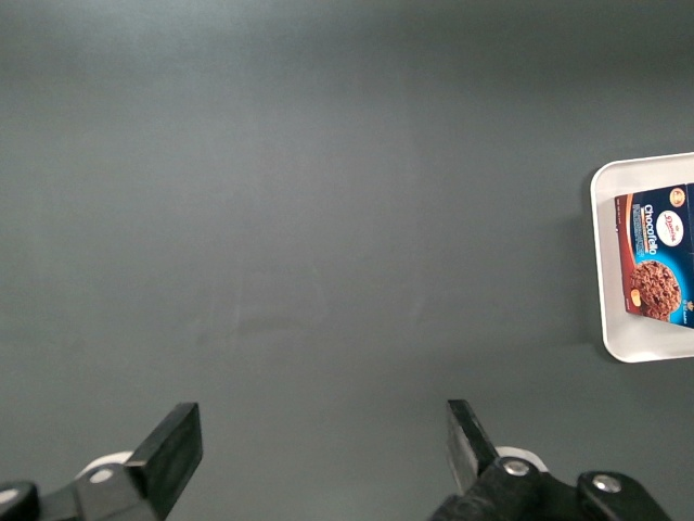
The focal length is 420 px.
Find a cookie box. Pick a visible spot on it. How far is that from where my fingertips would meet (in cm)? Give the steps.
Where the fingertips would meet: at (318, 401), depth ≈ 16.3 cm
Cookie box: at (640, 195), depth ≈ 48.4 cm
Forward = object depth - fingertip depth = 48.4 - 16.3 = 32.1 cm
Right of the fingertips ≈ 34.8 cm
Down from the fingertips ≈ -13.4 cm
Total distance = sqrt(forward^2 + right^2 + down^2) = sqrt(32.1^2 + 34.8^2 + (-13.4)^2) = 49.2 cm
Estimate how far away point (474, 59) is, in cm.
53.1
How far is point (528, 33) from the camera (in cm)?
52.7
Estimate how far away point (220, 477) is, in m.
0.57
